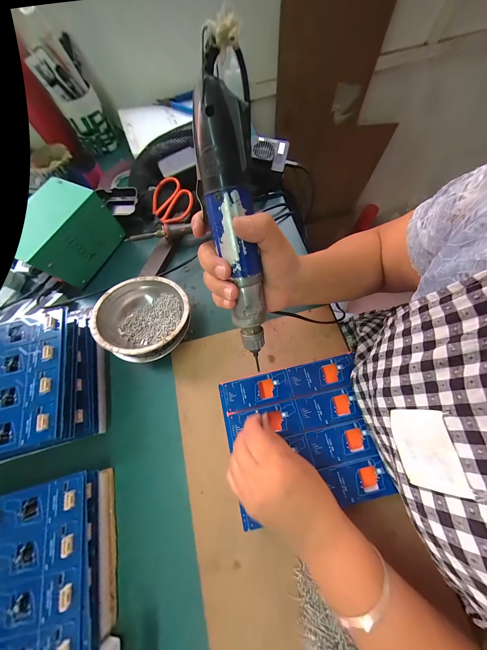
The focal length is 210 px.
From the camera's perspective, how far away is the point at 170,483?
0.289 metres

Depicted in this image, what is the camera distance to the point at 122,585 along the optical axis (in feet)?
0.789

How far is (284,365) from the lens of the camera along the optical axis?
31.6 centimetres

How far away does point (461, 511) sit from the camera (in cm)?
14.8

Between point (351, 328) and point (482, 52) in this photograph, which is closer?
point (351, 328)

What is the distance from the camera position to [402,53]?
0.416m

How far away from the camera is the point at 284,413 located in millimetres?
271

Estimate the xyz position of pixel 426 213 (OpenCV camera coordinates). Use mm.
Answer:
(186, -113, 213)

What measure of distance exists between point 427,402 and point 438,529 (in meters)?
0.091

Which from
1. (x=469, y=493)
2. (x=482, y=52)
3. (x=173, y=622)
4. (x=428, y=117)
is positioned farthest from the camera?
(x=428, y=117)

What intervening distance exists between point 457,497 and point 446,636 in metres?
0.113

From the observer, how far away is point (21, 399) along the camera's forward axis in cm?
24.9

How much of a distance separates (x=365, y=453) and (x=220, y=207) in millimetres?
308

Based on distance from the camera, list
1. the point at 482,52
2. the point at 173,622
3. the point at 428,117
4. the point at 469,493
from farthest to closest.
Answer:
the point at 428,117 > the point at 482,52 > the point at 173,622 > the point at 469,493

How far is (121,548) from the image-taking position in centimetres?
25.2

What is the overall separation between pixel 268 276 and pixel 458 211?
0.529 feet

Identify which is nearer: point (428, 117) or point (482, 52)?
point (482, 52)

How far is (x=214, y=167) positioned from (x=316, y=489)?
0.274m

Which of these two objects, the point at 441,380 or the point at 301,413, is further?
the point at 301,413

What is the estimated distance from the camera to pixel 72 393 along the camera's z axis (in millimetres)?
272

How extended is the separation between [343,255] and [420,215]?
0.263ft

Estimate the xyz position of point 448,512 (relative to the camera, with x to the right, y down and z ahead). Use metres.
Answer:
(0.150, 0.137, 0.153)

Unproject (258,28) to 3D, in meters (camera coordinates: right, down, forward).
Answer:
(0.025, -0.504, 0.358)
